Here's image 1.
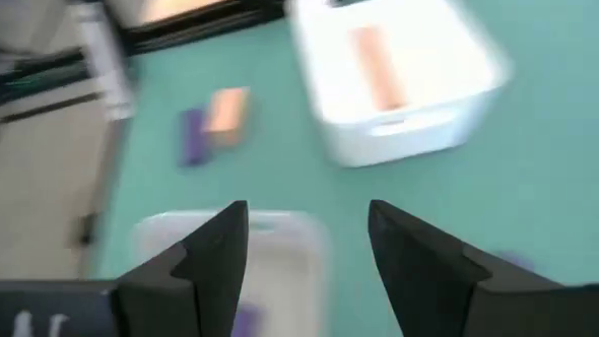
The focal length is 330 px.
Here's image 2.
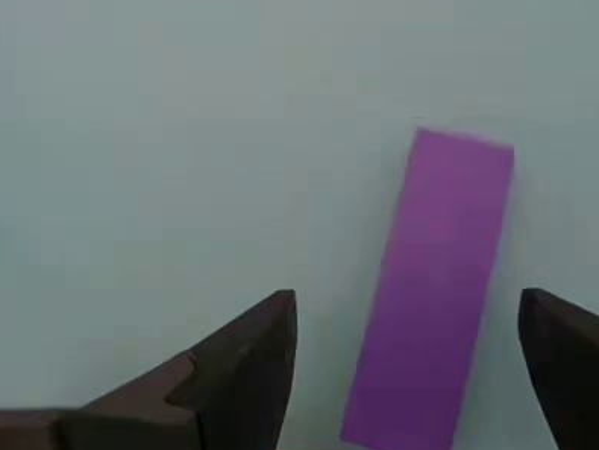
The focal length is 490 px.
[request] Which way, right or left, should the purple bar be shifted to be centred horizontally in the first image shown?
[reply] Right
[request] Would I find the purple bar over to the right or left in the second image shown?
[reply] Right
